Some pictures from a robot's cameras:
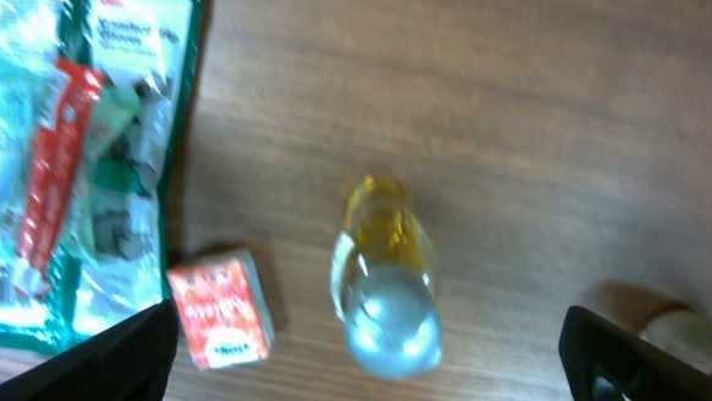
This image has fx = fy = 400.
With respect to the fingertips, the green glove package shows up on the left side of the frame.
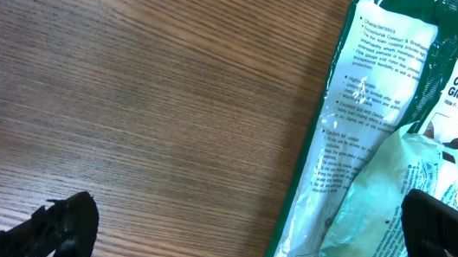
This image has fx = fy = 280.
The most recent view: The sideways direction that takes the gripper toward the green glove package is right.
